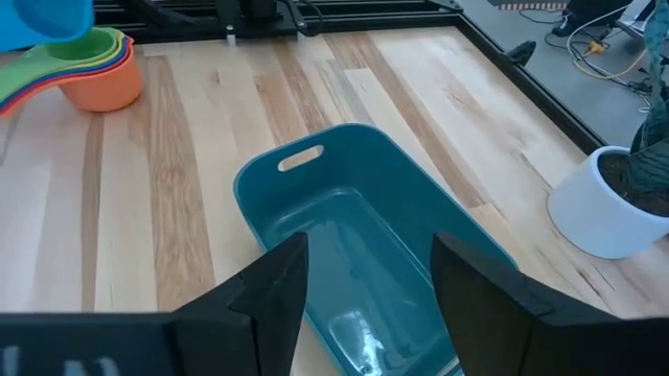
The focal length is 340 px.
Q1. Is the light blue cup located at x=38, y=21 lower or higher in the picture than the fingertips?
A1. Higher

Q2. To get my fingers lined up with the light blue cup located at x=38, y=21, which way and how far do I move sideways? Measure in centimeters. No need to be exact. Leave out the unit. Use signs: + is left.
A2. 29

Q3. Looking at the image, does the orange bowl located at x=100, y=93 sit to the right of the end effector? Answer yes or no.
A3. No

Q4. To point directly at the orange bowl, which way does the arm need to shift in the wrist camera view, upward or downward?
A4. up

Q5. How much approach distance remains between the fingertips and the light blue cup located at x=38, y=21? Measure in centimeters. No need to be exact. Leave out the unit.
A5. 25

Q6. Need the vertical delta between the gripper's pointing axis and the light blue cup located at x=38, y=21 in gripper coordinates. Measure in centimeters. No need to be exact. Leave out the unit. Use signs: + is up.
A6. 9

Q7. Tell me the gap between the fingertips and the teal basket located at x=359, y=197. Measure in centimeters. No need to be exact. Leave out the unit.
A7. 25

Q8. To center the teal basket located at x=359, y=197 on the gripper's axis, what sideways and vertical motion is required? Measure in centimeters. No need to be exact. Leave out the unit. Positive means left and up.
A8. -1, -8

